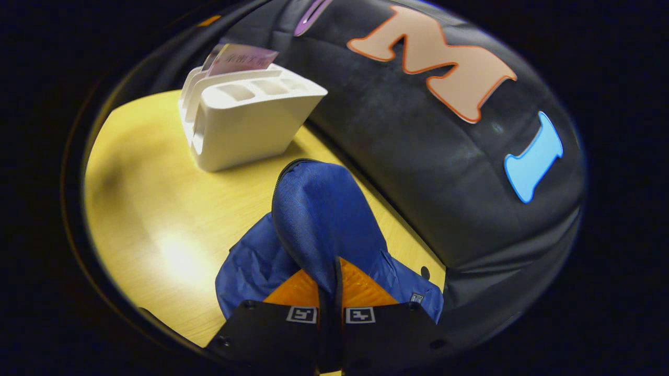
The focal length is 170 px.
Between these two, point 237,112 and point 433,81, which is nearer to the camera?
point 237,112

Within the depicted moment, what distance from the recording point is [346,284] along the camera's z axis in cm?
9.8

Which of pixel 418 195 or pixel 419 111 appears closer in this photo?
pixel 419 111

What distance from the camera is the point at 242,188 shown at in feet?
0.882

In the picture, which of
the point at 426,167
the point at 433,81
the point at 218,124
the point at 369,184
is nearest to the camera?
the point at 218,124

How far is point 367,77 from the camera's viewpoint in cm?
31.2

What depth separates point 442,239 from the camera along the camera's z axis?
0.437 metres

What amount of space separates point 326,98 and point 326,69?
0.341ft

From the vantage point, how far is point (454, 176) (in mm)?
329

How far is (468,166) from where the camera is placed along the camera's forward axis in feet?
0.975

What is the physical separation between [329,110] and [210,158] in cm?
34.9

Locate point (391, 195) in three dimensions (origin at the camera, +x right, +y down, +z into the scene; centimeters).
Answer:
(16.7, 0.6, 46.3)

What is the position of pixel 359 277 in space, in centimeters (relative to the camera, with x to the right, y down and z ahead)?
(1.9, 6.9, 10.6)

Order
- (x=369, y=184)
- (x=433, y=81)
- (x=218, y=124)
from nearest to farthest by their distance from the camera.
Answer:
(x=218, y=124) < (x=433, y=81) < (x=369, y=184)

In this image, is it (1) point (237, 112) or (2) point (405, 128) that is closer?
(1) point (237, 112)

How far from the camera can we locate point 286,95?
0.702 ft

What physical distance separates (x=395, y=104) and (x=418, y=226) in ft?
1.304

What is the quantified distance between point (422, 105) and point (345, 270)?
0.389 meters

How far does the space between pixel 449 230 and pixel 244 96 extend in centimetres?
64.6

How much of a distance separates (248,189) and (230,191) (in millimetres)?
34

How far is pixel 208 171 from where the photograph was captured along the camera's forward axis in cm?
24.2

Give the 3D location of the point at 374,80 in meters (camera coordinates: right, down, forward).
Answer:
(0.098, -0.309, 0.308)

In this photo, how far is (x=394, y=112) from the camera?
337mm
